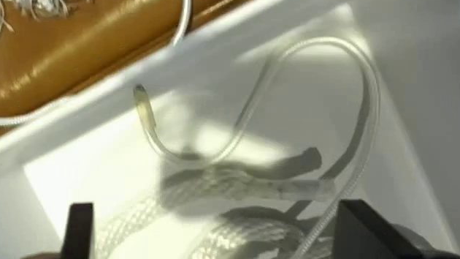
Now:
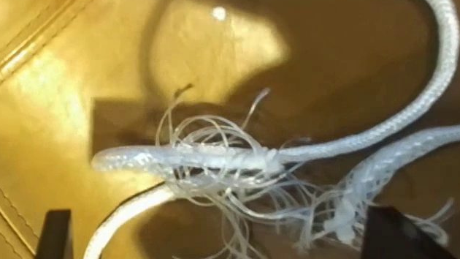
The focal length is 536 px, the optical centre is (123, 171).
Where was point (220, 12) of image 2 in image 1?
out of view
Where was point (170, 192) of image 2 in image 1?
out of view
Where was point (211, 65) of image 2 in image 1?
out of view
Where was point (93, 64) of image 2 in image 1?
out of view
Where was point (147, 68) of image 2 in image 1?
out of view
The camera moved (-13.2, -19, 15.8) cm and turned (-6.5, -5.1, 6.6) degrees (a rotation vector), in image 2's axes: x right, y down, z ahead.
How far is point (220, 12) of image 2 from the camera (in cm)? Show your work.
Same point in image 1: out of view, so can't triangulate
Depth: about 22.3 cm
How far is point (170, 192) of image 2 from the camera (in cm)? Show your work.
Same point in image 1: out of view, so can't triangulate
Depth: about 25.2 cm
